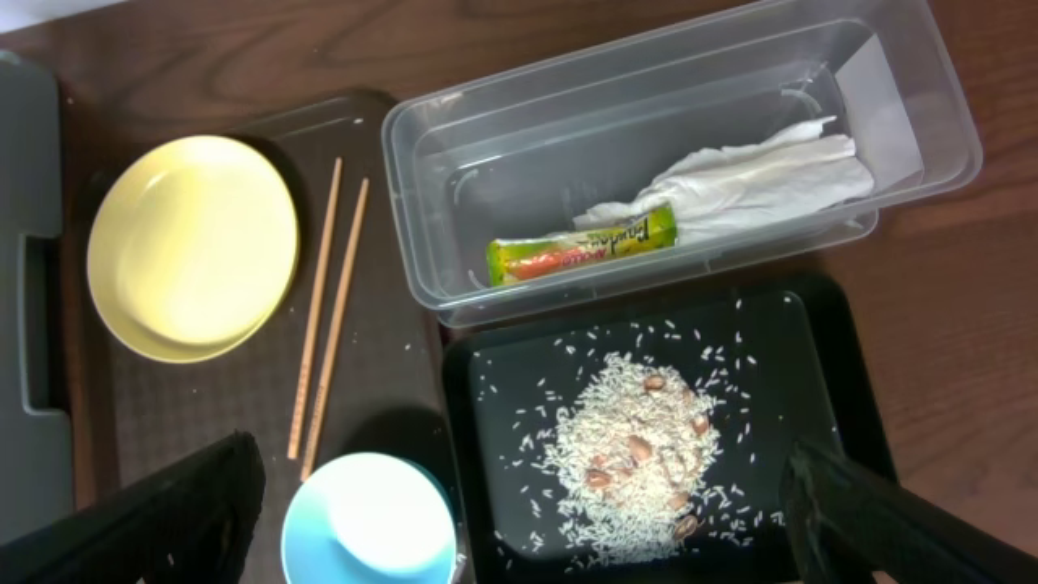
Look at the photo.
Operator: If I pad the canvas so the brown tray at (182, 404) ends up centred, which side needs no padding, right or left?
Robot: right
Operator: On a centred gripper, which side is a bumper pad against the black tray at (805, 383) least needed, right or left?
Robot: left
